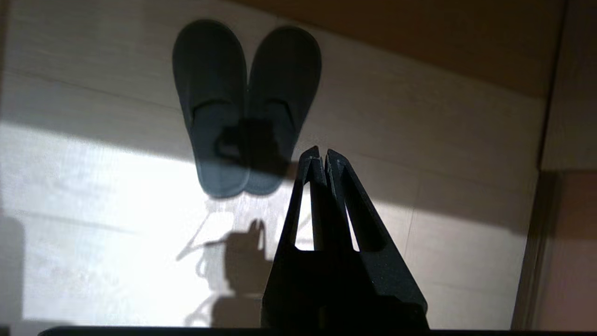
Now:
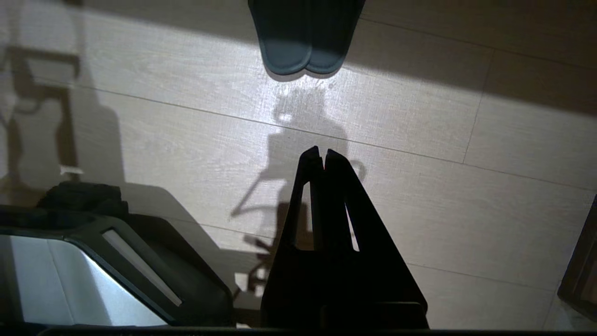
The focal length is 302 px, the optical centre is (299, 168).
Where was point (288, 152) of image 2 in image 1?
[224, 274]
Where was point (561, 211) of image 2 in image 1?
[490, 317]
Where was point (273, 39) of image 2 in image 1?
[210, 163]
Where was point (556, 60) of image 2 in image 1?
[471, 180]
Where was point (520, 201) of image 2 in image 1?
[454, 310]
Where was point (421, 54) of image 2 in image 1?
[358, 173]
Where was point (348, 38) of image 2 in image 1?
[288, 160]
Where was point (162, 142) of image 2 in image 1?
[75, 268]
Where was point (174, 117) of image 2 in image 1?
[93, 238]
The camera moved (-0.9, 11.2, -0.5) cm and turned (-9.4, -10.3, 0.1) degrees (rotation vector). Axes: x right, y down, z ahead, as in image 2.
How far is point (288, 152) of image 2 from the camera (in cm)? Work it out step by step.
Same point in image 1: (224, 274)
Lens distortion: small
Without the rotation = (224, 274) rotated by (9.4, 10.3, -0.1) degrees = (282, 219)
Parallax in y = 219 − 152 = 67 px
Pixels from centre = 219 − 168 = 51 px
Depth = (focal length × move down − pixels from centre × move ahead) ÷ parallax = (302 × 11.2 − 51 × (-0.5)) ÷ 67 = (3382.4 − (-25.5)) ÷ 67 = 3407.9 ÷ 67 = 50.9 cm
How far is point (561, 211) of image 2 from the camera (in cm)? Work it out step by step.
Same point in image 1: (490, 317)
Lens distortion: small
Without the rotation = (490, 317) rotated by (9.4, 10.3, -0.1) degrees = (559, 275)
Parallax in y = 275 − 211 = 64 px
Pixels from centre = 275 − 168 = 107 px
Depth = (focal length × move down − pixels from centre × move ahead) ÷ parallax = (302 × 11.2 − 107 × (-0.5)) ÷ 64 = (3382.4 − (-53.5)) ÷ 64 = 3435.9 ÷ 64 = 53.7 cm
